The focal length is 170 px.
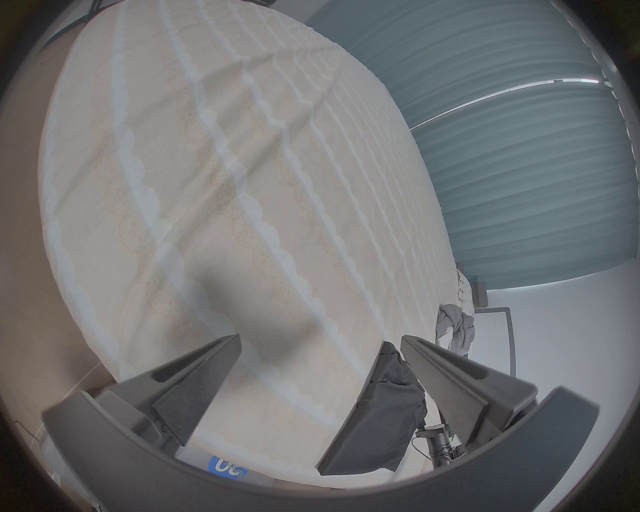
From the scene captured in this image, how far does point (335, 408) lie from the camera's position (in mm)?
167

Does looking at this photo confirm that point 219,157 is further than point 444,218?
No

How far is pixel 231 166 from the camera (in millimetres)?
128

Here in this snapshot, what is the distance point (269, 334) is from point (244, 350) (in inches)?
0.96

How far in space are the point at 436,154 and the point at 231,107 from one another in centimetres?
158.3

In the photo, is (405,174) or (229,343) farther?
(405,174)

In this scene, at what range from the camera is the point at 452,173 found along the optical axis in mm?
1110

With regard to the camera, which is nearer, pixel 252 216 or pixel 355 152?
pixel 252 216

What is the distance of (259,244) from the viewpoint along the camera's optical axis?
0.461 feet

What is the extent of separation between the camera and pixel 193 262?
10.3 cm

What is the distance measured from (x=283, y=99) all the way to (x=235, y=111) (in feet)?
0.270

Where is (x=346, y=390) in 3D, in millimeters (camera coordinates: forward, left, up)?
(183, -34, -170)

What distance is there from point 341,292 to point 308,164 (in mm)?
159

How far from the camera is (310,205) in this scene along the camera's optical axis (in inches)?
7.42

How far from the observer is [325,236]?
0.197m

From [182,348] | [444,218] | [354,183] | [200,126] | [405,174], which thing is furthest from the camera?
[444,218]

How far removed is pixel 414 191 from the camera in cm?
52.4

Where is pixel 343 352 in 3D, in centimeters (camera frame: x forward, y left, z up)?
(19.0, -2.9, -11.6)

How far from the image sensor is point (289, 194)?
0.170 m

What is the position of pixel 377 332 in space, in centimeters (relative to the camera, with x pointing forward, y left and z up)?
(24.4, -8.9, -11.7)

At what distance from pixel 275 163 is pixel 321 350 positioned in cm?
19.9

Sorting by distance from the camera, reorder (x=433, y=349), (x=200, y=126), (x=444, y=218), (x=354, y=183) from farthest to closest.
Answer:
(x=444, y=218) → (x=354, y=183) → (x=200, y=126) → (x=433, y=349)

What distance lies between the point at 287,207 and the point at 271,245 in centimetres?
4.4
